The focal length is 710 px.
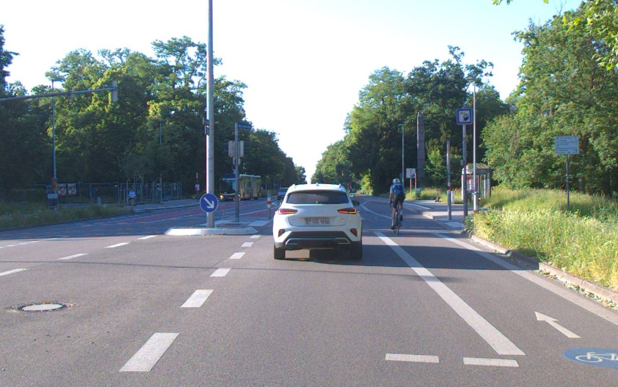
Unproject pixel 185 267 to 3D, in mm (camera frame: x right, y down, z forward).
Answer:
(-2263, 1285, 13115)

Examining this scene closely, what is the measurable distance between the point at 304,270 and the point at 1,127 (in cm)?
4217

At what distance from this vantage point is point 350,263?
1342 cm

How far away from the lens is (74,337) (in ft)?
23.1

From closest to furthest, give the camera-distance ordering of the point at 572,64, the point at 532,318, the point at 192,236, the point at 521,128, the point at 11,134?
the point at 532,318, the point at 192,236, the point at 11,134, the point at 572,64, the point at 521,128

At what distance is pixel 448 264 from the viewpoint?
524 inches

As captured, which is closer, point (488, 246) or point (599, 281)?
point (599, 281)

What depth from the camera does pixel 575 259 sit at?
11.7 meters

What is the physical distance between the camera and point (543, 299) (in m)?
9.37

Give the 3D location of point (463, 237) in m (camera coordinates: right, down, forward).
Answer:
(4.32, 1.17, 19.86)

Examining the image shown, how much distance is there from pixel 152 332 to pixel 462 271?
647 cm

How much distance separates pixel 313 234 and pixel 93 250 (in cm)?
602

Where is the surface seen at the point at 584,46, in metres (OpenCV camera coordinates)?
(24.31, -12.34, 61.79)

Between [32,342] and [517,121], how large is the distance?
6816cm

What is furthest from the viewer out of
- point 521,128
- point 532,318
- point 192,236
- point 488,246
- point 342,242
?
point 521,128

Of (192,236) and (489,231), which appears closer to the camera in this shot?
(489,231)

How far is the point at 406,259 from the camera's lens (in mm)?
14163

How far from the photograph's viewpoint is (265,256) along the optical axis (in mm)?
14777

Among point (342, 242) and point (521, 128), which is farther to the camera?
point (521, 128)

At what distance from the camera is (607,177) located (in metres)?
71.4

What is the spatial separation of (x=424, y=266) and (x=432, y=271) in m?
0.77

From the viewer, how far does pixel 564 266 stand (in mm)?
11989

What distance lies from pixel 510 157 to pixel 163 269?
201ft
